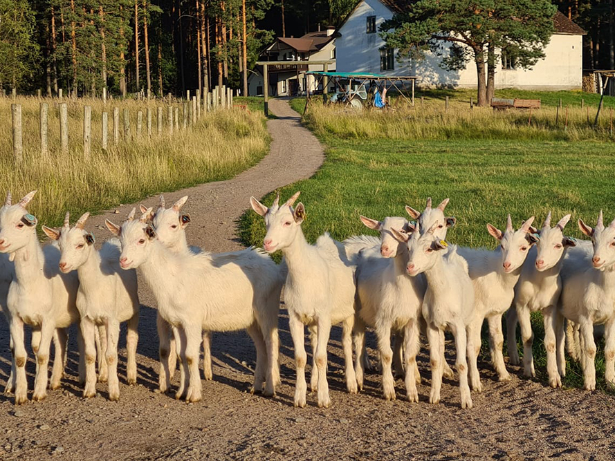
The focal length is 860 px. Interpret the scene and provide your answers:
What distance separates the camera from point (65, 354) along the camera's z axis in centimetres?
772

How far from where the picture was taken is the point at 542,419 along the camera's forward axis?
641cm

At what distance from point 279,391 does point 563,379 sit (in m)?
2.43

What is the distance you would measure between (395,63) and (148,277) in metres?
63.1

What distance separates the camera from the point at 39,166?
56.2ft

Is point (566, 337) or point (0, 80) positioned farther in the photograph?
point (0, 80)

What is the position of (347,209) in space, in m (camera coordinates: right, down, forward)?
(0.73, -0.39, 15.75)

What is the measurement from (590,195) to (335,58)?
61.2 metres

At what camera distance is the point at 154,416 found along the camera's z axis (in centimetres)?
654

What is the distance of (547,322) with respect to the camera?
7.52m

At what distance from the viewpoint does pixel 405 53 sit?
4944 cm

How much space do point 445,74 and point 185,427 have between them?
6220 centimetres

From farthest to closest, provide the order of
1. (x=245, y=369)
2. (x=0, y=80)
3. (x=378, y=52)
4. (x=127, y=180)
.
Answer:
(x=378, y=52), (x=0, y=80), (x=127, y=180), (x=245, y=369)

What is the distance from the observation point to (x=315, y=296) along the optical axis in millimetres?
6930

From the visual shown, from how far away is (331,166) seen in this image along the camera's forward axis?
2463 cm

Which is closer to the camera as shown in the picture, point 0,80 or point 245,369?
point 245,369

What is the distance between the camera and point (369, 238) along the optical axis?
876cm

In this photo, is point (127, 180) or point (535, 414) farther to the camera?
point (127, 180)

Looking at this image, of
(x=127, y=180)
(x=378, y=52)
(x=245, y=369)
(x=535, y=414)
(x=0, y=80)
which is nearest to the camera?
(x=535, y=414)

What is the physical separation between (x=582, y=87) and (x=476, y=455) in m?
69.3

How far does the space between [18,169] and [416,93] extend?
49.2m

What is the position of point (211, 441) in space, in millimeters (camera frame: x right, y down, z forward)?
(-661, 1451, 5938)

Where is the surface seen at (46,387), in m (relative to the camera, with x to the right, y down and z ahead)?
(-2.16, 1.30, 7.16)
